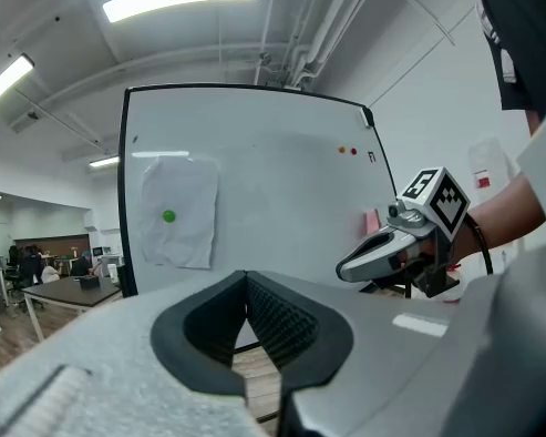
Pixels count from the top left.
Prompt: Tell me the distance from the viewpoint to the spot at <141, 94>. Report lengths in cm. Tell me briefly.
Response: From the viewpoint of this photo, the spot at <141, 94> is 36.6 cm away.

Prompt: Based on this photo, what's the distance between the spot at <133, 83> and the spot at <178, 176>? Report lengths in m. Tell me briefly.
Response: Measured point to point, the spot at <133, 83> and the spot at <178, 176> are 2.893 m apart.

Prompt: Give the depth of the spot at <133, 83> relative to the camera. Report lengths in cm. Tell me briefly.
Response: The z-distance from the camera to the spot at <133, 83> is 150.4 cm.

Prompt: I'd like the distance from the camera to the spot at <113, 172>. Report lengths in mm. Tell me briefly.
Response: From the lens, the spot at <113, 172> is about 3182 mm away.

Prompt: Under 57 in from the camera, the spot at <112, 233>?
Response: No.

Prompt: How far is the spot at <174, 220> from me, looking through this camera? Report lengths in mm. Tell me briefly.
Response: From the viewpoint of this photo, the spot at <174, 220> is 411 mm away.

